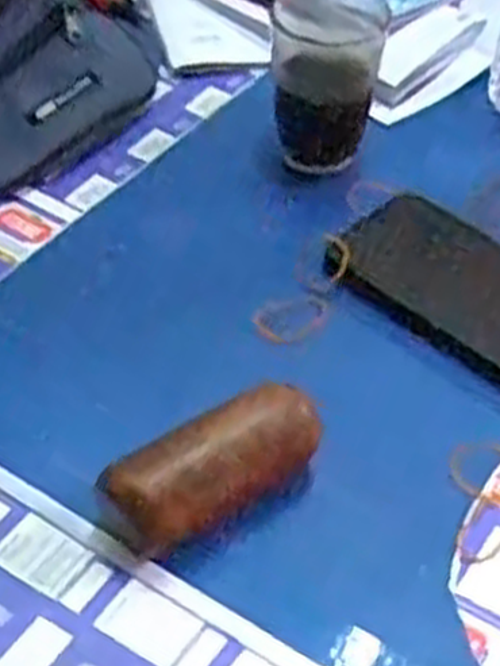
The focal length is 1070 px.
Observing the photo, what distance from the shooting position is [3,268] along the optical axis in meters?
0.591

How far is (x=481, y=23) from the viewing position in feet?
2.430

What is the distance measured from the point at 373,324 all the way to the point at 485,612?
17.0 cm

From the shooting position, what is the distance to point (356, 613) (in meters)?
0.435

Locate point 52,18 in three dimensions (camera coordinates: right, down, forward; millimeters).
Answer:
(-121, -191, 672)

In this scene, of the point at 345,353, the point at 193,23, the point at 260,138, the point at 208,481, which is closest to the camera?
the point at 208,481

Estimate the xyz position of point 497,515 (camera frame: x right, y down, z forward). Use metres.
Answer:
(0.111, 0.082, 0.475)

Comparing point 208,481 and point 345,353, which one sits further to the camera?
point 345,353

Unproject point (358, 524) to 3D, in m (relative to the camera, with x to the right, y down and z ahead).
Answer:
(0.049, 0.086, 0.473)

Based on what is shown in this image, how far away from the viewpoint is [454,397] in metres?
0.525

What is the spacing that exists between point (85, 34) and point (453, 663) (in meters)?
0.450

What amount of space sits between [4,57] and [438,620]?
0.417 metres

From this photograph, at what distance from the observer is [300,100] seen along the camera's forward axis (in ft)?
2.067

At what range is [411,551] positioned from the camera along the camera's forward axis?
1.525 ft

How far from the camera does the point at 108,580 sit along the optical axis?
1.458ft

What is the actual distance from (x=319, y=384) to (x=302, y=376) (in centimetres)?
1.0

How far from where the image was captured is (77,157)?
2.145 feet

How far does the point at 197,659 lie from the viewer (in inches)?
16.54

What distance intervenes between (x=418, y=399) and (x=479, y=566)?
9.6 cm

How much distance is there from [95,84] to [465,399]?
313mm

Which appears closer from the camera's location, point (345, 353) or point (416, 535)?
point (416, 535)

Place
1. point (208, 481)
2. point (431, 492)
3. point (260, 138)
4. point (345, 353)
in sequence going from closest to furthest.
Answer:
1. point (208, 481)
2. point (431, 492)
3. point (345, 353)
4. point (260, 138)

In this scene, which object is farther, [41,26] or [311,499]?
[41,26]
